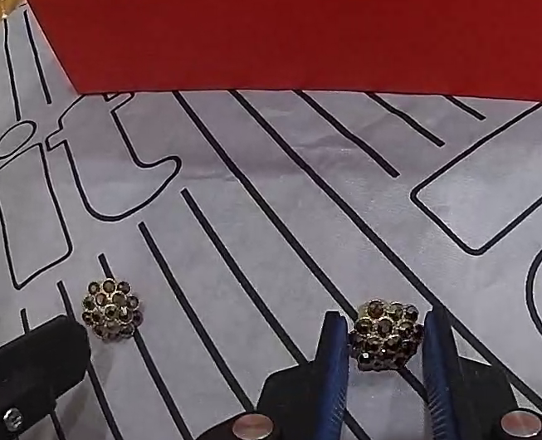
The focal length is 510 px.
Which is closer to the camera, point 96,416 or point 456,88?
point 96,416

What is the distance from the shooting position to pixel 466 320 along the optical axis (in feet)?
0.402

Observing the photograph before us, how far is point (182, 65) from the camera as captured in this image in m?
0.198

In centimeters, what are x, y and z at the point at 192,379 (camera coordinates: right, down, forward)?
(-2.3, 4.3, 13.6)

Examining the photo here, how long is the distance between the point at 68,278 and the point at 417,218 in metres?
0.118

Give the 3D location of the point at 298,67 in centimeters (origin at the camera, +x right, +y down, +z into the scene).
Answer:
(0.9, -5.5, 18.1)

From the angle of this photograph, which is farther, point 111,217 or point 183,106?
point 183,106

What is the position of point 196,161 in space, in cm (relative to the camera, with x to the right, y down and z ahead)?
(-2.7, -2.1, 18.3)

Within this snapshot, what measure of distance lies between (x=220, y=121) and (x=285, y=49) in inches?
1.46

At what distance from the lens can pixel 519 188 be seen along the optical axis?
0.139 meters

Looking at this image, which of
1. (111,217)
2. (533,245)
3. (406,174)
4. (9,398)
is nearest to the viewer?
(9,398)

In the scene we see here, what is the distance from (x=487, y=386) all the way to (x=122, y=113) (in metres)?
0.183

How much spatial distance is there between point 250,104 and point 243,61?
0.017 metres

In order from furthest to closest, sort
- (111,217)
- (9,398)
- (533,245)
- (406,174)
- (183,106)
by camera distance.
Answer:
(183,106) > (111,217) > (406,174) > (533,245) > (9,398)

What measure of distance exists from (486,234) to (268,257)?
0.063 m

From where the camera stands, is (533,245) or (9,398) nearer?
(9,398)

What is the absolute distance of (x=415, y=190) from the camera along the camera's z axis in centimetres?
14.9

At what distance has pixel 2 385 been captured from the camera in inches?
3.96

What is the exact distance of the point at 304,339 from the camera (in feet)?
0.438

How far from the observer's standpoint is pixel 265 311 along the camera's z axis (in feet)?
0.464

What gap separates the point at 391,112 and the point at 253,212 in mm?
58

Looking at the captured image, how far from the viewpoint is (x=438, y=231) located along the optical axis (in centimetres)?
13.9

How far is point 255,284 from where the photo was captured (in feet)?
0.483
